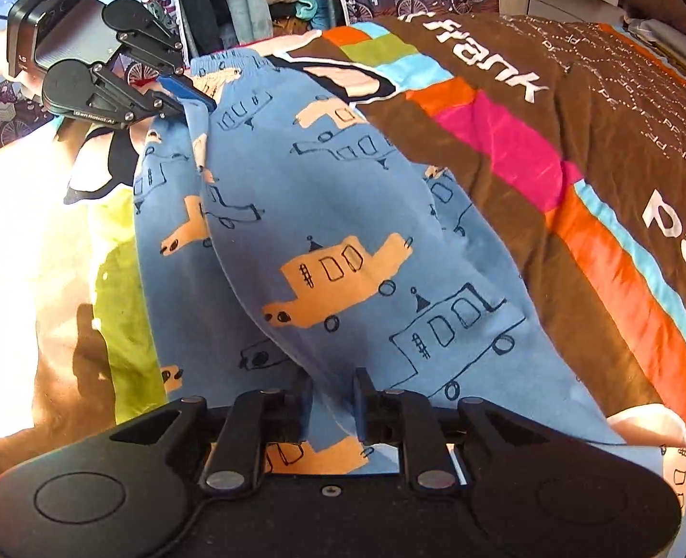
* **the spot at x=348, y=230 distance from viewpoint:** 8.3 inches
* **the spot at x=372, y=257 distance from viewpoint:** 8.0 inches
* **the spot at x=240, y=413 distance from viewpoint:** 3.2 inches
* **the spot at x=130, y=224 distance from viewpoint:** 9.4 inches
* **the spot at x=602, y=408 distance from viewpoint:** 6.4 inches
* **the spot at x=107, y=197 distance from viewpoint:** 9.9 inches
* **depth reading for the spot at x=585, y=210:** 9.5 inches
